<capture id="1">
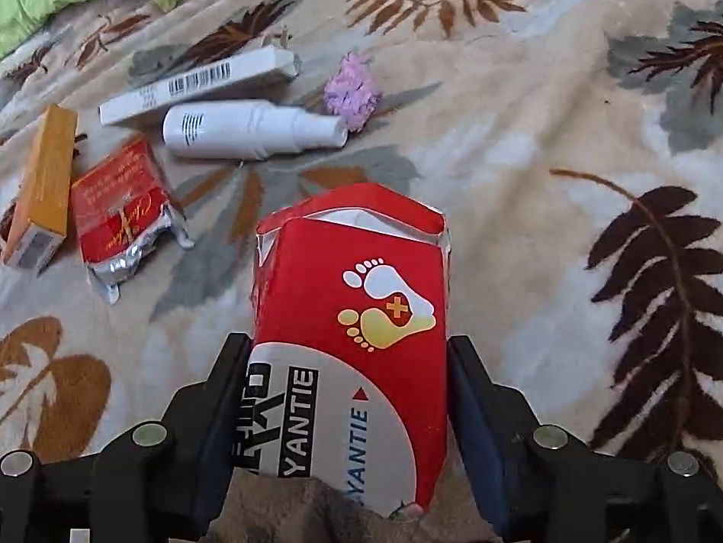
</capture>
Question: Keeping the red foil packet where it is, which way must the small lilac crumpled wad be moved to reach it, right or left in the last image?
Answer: left

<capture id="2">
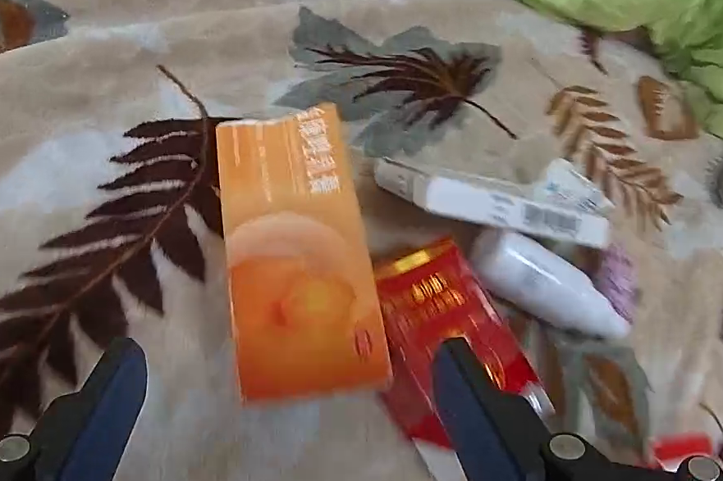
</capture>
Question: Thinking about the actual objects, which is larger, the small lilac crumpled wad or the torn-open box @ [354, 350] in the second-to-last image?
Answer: torn-open box

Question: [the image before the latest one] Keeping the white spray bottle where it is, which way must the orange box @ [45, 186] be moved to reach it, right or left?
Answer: right

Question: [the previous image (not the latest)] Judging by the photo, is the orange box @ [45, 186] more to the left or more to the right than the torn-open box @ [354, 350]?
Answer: left

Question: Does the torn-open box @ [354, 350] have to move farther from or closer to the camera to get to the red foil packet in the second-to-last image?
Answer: farther

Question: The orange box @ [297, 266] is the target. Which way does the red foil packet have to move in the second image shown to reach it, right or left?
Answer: left

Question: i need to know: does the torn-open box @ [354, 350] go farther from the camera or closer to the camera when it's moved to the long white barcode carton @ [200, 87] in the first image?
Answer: farther

